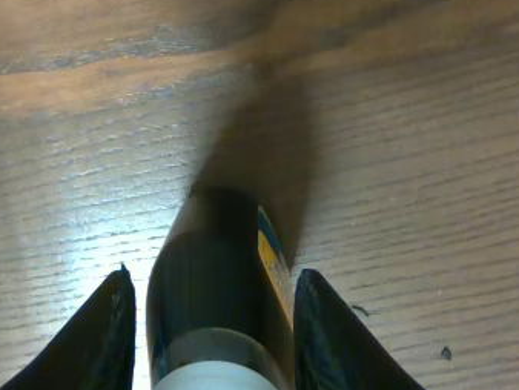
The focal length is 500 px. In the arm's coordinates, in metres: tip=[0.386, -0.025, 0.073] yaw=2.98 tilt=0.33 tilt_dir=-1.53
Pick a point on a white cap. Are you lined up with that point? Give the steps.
White cap: pixel (212, 383)
Going straight down, the gripper lands at: (220, 283)
Gap right in the image ≈ 0.001 m
Gap up in the image ≈ -0.005 m
Image right, in the arm's axes = (cos(yaw), sin(yaw)) = (cos(2.98), sin(2.98)) = (-0.987, 0.161)
Image up, in the arm's axes = (-sin(yaw), cos(yaw)) = (-0.161, -0.987)
Move = gap right * image right + gap up * image up = 0.001 * (-0.987, 0.161) + (-0.005) * (-0.161, -0.987) = (0.000, 0.005) m
Target = tip + move = (0.386, -0.025) + (0.000, 0.005) = (0.386, -0.020) m
Length of the move = sqrt(0.000^2 + 0.005^2) = 0.005 m
Lined up (within 0.02 m)? 0.005 < 0.02, so yes
